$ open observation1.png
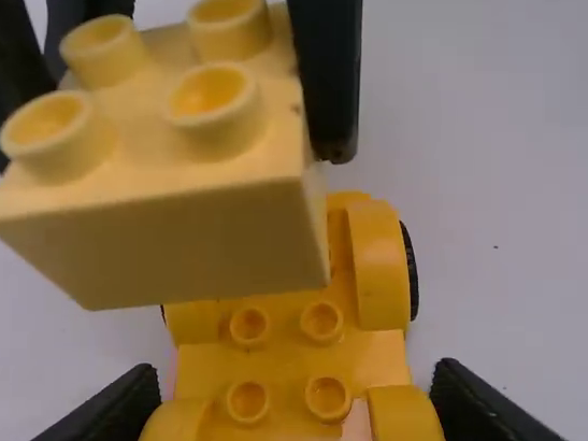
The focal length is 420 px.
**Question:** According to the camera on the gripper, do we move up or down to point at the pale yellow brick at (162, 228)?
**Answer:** Head up to aim at the pale yellow brick at (162, 228).

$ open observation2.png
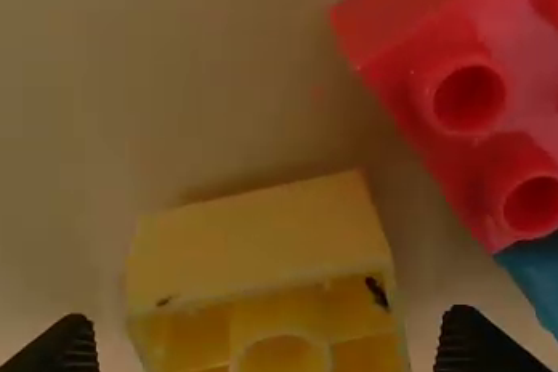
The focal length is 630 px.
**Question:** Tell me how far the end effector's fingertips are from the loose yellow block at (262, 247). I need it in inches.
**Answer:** I'd put it at 0.9in.

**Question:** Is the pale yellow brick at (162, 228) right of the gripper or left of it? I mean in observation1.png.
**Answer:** Left, as far as I can tell.

